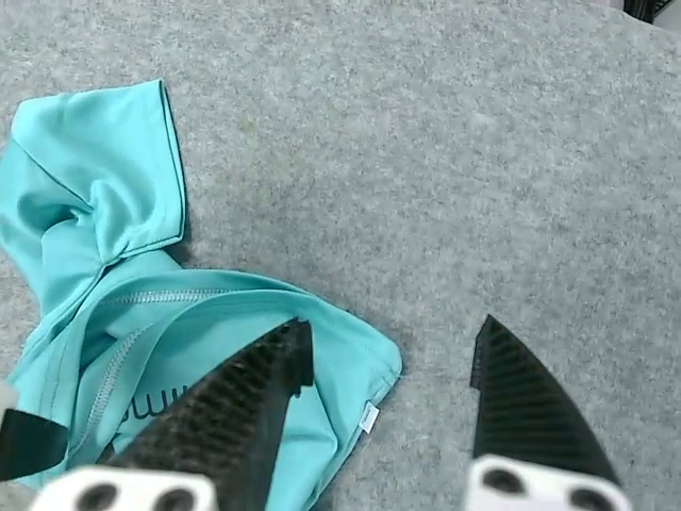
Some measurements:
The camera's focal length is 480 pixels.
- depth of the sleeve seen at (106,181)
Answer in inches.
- 12.2in
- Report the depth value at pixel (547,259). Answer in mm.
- 299mm
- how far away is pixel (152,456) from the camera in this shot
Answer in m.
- 0.083m
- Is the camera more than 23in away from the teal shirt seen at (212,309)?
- nope
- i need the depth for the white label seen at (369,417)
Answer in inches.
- 11.2in
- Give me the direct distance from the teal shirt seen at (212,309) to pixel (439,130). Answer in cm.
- 18.0cm
